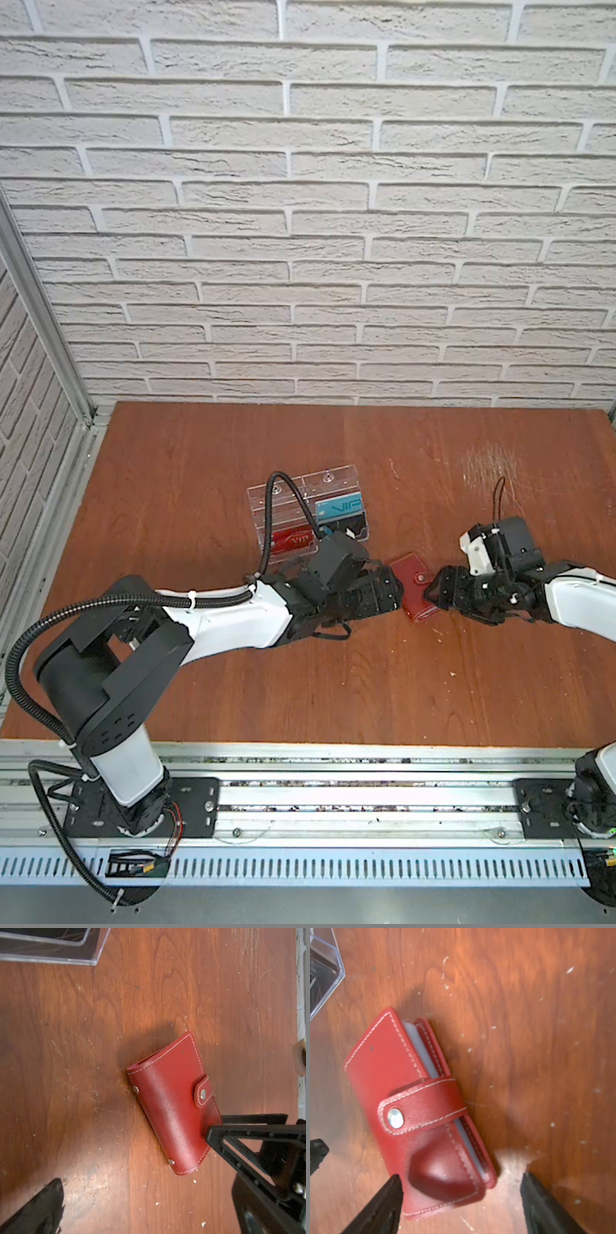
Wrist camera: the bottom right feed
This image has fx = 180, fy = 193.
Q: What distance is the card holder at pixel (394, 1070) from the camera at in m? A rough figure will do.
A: 0.10m
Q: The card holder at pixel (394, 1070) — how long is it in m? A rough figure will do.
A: 0.10m
